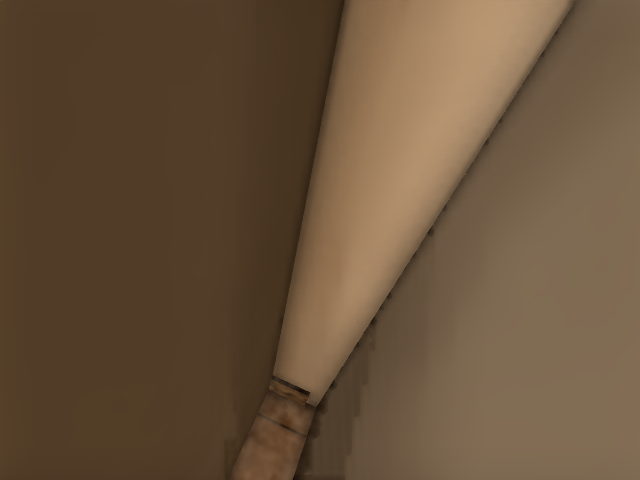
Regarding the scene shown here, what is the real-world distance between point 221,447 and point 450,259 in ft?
1.303

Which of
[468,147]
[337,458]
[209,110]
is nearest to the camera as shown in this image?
[209,110]

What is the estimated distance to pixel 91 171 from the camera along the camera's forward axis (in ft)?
0.225

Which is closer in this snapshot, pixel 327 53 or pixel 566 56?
pixel 566 56

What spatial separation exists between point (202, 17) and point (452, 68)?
0.580 ft

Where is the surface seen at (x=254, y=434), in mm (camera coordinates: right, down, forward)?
(-154, 458, 671)

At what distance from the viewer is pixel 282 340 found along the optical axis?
0.554 meters

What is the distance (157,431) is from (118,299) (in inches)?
4.61

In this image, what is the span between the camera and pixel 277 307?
1.294 feet

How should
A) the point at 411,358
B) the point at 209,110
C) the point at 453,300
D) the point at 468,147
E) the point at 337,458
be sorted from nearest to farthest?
the point at 209,110 < the point at 453,300 < the point at 411,358 < the point at 468,147 < the point at 337,458

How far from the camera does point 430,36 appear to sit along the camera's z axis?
18.9 centimetres

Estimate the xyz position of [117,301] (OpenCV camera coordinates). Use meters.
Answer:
(-0.066, 0.020, 0.093)

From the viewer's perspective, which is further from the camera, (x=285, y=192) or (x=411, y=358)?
(x=285, y=192)

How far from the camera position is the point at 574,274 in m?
0.086

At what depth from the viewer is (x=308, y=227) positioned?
1.108ft

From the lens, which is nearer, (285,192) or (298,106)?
(298,106)

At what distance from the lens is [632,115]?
0.288 ft

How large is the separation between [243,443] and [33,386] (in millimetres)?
707

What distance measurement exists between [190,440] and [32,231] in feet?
0.797

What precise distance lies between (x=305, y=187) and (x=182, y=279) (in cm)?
18.0

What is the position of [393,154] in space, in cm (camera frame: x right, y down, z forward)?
(6.4, -7.4, 24.8)

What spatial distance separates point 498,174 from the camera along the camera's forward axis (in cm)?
17.0

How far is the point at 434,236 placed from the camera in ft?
0.839
